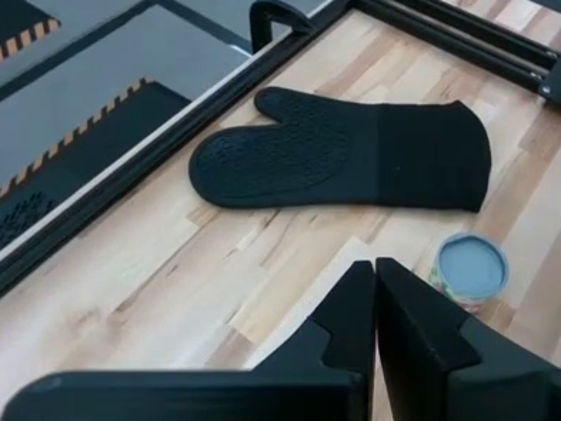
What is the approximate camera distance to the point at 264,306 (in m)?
0.453

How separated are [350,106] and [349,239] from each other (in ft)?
0.583

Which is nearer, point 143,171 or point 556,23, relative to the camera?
point 143,171

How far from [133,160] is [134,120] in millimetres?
1347

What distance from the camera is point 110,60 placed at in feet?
6.617

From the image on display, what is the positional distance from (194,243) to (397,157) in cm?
24.1

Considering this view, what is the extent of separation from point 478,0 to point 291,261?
21.07 inches

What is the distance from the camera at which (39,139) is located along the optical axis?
1.799 m

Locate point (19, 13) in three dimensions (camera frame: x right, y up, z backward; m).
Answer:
(-1.183, 0.900, -2.206)

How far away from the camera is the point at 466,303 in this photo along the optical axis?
39.4cm

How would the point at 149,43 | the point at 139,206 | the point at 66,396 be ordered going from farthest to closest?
the point at 149,43 > the point at 139,206 > the point at 66,396

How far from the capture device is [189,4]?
2.213 metres

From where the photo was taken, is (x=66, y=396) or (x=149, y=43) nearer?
(x=66, y=396)

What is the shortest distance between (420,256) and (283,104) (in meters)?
0.250

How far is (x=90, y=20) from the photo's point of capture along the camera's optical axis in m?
2.178

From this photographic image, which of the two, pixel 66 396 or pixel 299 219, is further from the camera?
pixel 299 219

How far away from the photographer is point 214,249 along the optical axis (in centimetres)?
48.9

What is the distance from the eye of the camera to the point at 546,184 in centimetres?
50.3

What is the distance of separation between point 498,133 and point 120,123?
1.535 meters

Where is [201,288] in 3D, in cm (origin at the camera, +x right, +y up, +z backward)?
(-7.6, -7.7, -46.7)

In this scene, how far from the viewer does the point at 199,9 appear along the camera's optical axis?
2190 mm

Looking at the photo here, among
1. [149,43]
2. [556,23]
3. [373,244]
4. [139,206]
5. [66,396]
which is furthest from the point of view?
[149,43]

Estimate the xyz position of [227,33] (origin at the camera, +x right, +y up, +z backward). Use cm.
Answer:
(-23.2, 79.4, -208.4)
